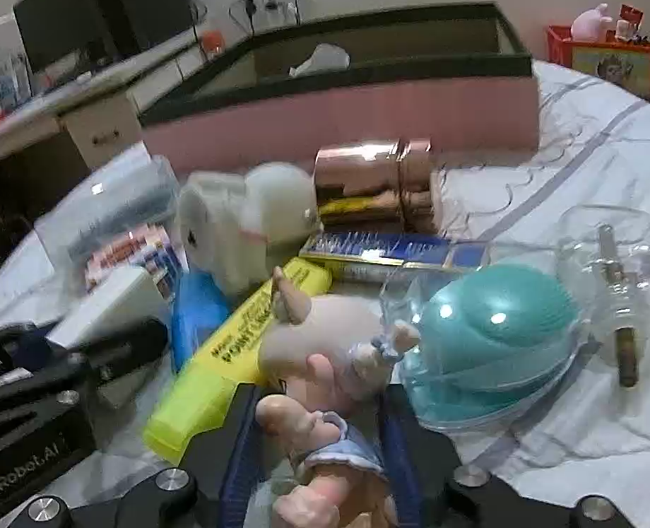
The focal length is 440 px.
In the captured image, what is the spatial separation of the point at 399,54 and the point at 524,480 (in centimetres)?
42.6

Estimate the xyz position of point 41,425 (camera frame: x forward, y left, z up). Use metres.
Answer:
(0.088, 0.072, -0.040)

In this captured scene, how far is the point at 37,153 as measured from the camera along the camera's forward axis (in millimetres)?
2035

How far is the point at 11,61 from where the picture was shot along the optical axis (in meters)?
1.578

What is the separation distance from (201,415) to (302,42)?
1.432 ft

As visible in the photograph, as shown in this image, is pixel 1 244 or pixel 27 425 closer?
pixel 27 425

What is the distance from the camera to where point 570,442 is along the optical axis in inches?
4.13

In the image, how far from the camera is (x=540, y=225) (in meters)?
0.181

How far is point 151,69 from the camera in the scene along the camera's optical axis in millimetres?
1082

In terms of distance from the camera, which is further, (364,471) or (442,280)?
(442,280)

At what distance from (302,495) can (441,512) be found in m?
0.033

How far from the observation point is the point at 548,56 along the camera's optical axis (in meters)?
1.136

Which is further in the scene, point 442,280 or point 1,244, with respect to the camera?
point 1,244

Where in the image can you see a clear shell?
(486, 339)

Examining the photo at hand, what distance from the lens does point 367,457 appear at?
3.72 inches

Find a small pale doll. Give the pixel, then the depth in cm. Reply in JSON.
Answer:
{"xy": [328, 427], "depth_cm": 9.6}

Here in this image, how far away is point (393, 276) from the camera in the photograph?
0.171 m

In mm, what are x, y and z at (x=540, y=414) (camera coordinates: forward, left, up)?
(115, -66, -45)

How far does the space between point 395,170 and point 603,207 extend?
10.4 cm
